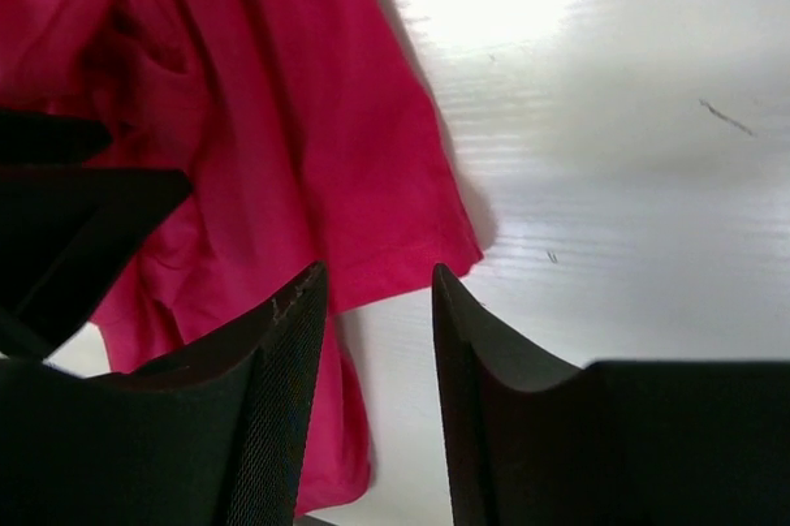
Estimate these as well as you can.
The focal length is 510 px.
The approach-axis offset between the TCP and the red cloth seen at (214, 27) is 102 mm.
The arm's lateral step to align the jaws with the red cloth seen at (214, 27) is 67 mm to the left.
